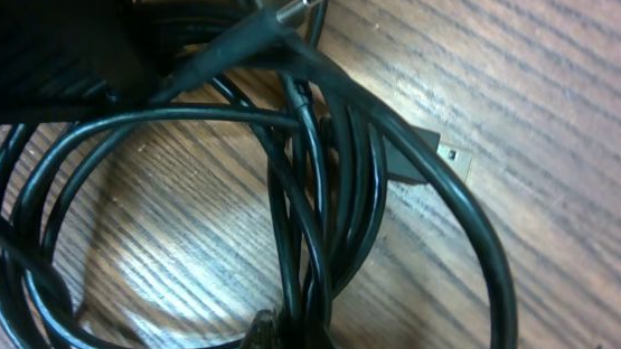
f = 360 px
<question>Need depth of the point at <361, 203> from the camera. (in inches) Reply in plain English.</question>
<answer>The estimated depth of the point at <361, 203> from the camera is 4.2 in.</answer>
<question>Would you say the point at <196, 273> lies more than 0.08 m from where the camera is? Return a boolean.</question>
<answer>true</answer>
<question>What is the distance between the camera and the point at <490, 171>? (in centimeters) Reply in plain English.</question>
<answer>The point at <490, 171> has a depth from the camera of 11.4 cm.</answer>
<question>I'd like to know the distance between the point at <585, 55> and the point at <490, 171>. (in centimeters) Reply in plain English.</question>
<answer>From the point at <585, 55> to the point at <490, 171> it is 4.4 cm.</answer>
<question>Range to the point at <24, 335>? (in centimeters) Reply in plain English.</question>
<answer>In this image, the depth of the point at <24, 335> is roughly 10.2 cm.</answer>
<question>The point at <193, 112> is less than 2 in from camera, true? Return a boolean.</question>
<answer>false</answer>
